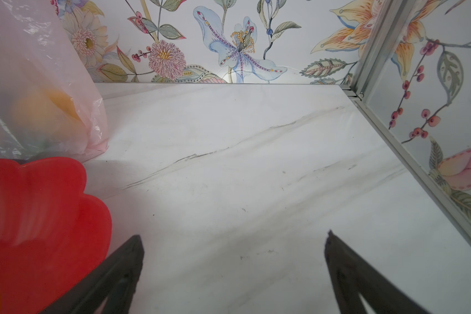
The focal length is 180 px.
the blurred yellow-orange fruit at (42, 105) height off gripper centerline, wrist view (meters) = 0.019 up
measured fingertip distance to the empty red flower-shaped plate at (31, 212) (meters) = 0.220
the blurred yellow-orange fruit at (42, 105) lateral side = left
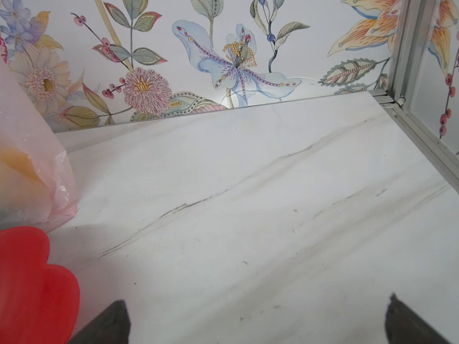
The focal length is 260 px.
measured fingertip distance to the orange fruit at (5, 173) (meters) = 0.338
